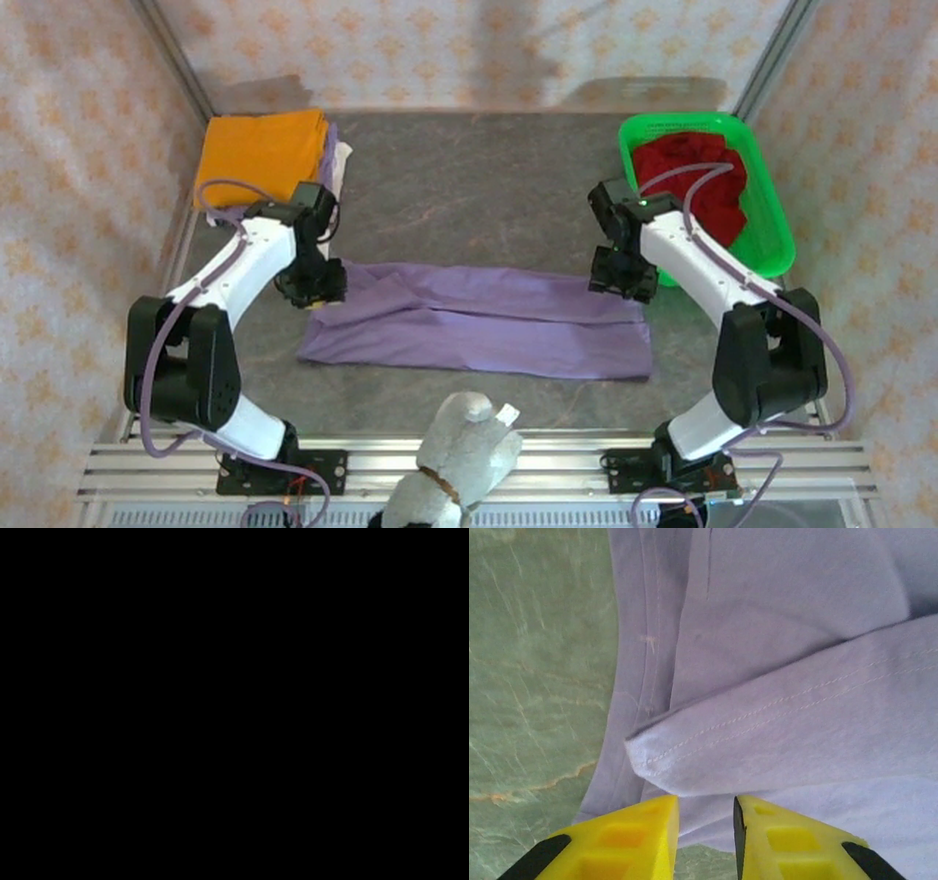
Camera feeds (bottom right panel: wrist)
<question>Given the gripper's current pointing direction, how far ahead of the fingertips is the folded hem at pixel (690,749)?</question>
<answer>4.4 cm</answer>
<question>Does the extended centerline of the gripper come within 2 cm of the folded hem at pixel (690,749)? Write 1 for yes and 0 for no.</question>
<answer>1</answer>
